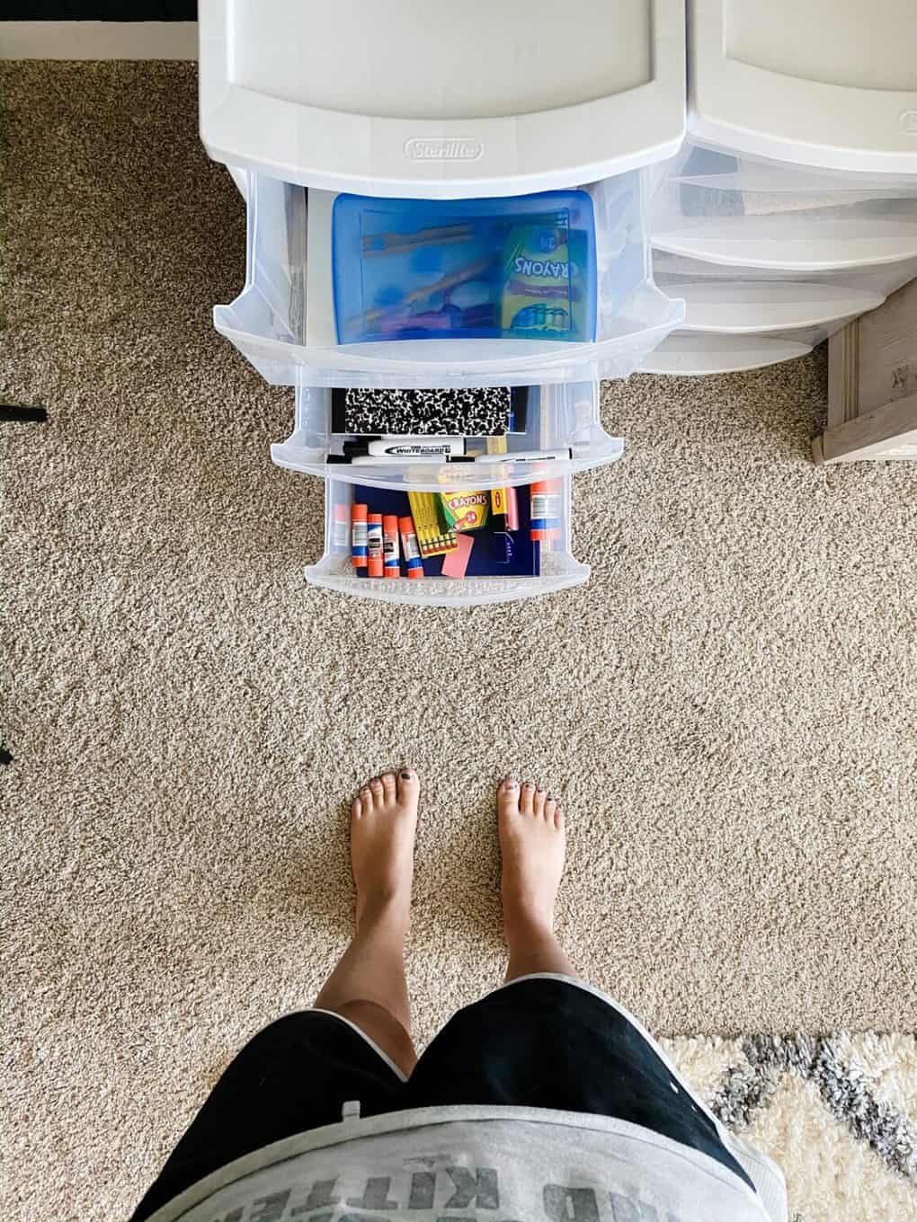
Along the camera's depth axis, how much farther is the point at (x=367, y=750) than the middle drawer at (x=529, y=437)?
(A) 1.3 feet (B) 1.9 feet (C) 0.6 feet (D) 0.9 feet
(D) 0.9 feet
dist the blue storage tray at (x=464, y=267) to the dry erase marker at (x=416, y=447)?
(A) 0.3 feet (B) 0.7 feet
(B) 0.7 feet
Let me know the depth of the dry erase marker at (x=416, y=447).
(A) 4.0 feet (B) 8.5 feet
(A) 4.0 feet
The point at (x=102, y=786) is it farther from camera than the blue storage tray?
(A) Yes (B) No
(A) Yes
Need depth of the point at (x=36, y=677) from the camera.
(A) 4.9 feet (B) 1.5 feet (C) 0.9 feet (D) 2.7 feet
(A) 4.9 feet
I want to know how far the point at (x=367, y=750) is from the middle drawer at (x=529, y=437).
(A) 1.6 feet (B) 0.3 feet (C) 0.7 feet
(A) 1.6 feet
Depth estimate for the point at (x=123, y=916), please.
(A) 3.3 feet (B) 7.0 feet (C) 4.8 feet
(C) 4.8 feet
